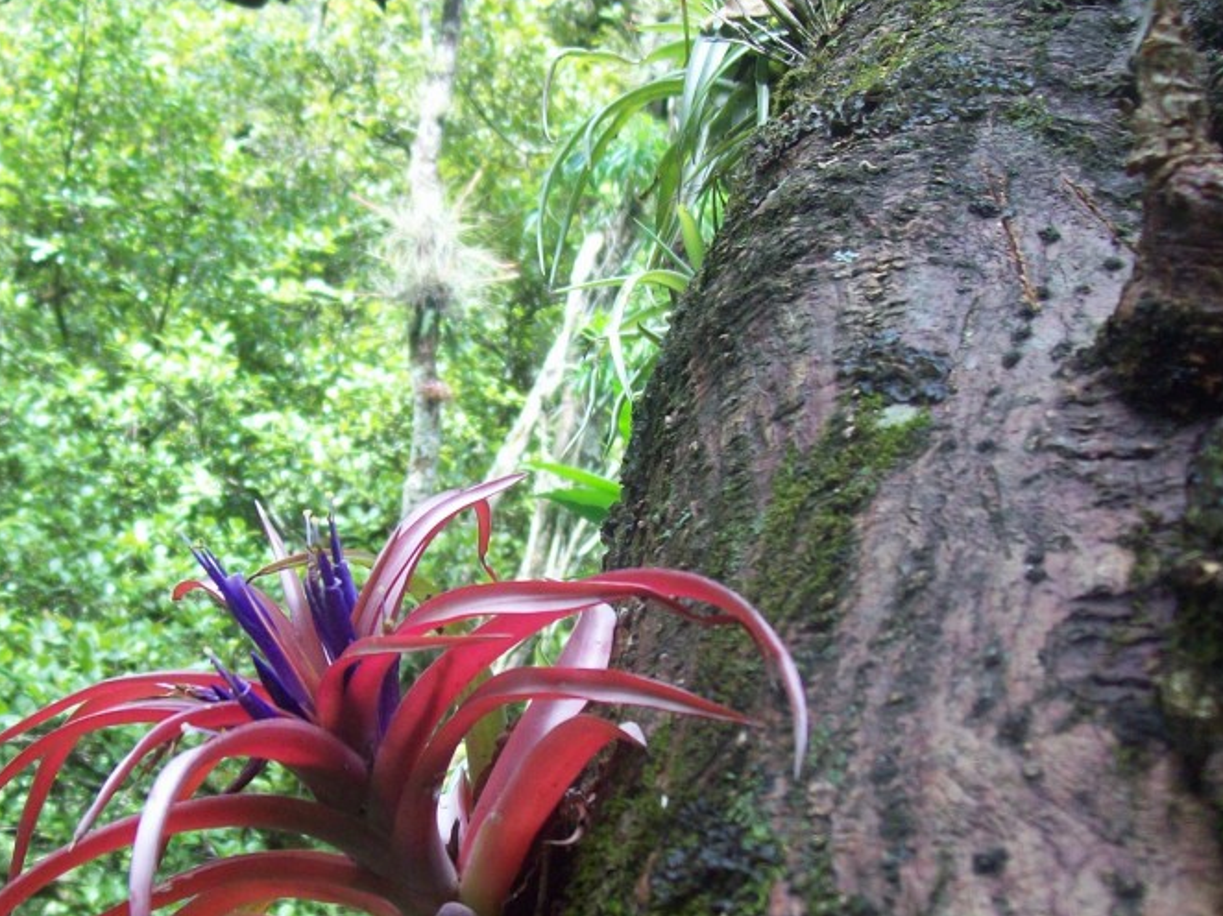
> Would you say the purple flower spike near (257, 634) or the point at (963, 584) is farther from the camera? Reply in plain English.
I'd go with the purple flower spike near (257, 634).
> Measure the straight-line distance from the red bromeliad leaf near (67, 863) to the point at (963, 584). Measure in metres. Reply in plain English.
I'd say 0.248 m.
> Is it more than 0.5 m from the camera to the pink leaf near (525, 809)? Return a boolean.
False
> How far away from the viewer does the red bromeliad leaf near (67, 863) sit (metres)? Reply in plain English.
The camera is 0.367 m from the red bromeliad leaf near (67, 863).
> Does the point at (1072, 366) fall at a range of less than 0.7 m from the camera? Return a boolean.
True
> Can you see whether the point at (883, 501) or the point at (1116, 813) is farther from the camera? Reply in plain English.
the point at (883, 501)
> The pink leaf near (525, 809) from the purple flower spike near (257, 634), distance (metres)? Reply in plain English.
Approximately 0.104 m.
